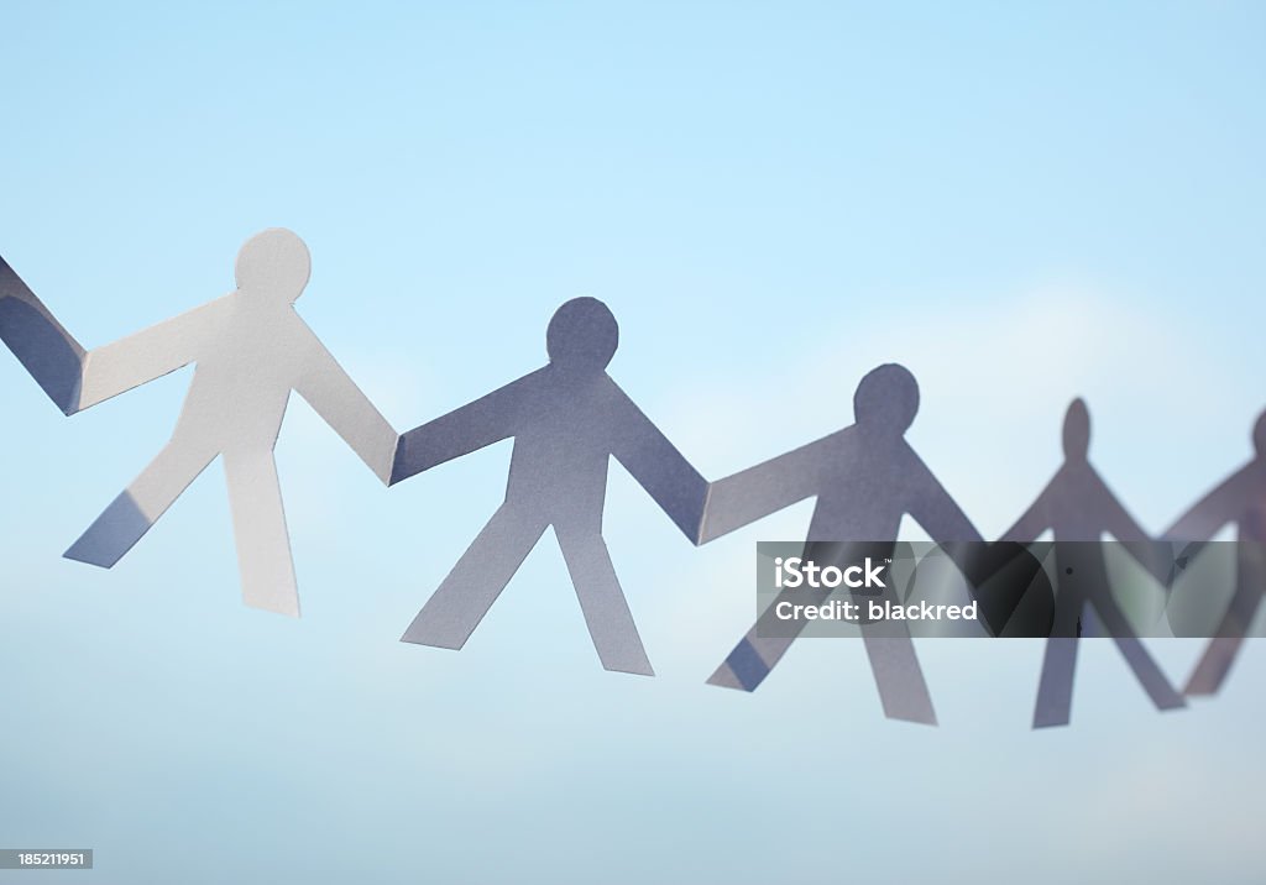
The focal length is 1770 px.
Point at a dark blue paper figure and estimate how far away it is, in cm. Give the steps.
Location: (554, 485)
Endpoints: (460, 647), (601, 303)
Span in the image = sqrt((601 - 460)^2 + (647 - 303)^2) = 372 px
Real span ≈ 10.7 cm
Distance = focal length * real span / span in the image = 1770 * 10.7 / 372 = 50.9 cm
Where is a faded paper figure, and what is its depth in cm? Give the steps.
Location: (1087, 574)
Endpoints: (1066, 723), (1071, 404)
Span in the image = sqrt((1071 - 1066)^2 + (723 - 404)^2) = 319 px
Real span ≈ 9.3 cm
Distance = focal length * real span / span in the image = 1770 * 9.3 / 319 = 51.6 cm
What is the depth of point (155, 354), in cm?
50.9
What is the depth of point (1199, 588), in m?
0.524
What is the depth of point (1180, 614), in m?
0.525
